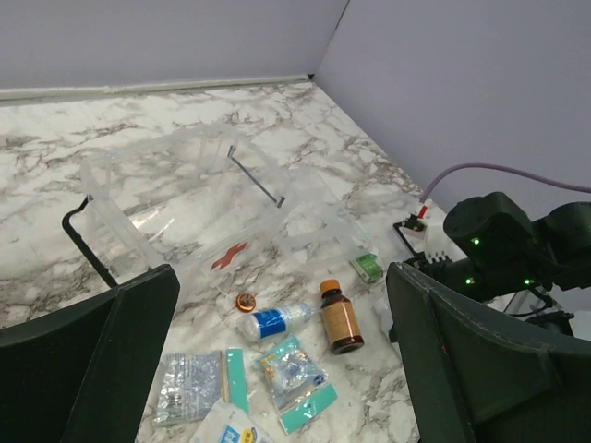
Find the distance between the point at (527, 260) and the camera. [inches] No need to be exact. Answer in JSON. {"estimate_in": 15}
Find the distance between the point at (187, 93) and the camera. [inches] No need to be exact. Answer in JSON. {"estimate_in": 28}
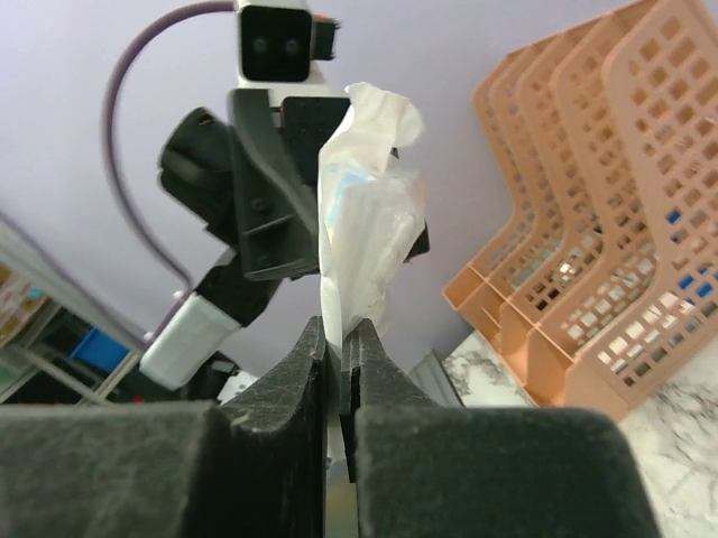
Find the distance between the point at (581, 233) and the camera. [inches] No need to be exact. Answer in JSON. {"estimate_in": 22}
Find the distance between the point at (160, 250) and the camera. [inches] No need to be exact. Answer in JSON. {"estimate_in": 27}
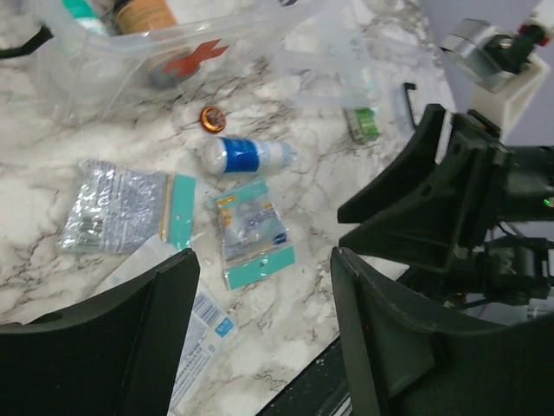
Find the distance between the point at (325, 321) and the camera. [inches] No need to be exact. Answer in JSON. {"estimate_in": 15}
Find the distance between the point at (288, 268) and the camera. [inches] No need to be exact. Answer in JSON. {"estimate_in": 14}
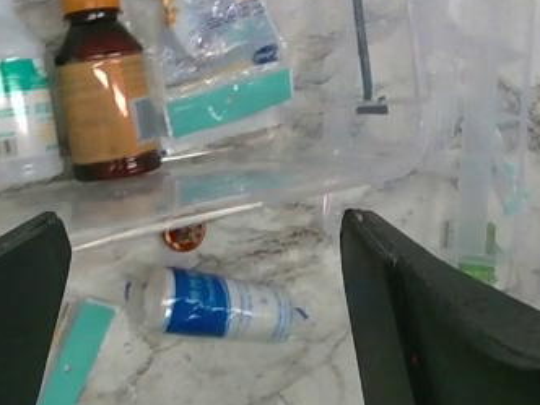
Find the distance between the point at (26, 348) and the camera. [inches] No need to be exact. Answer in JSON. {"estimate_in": 5}
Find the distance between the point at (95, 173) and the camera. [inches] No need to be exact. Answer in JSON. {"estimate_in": 12}
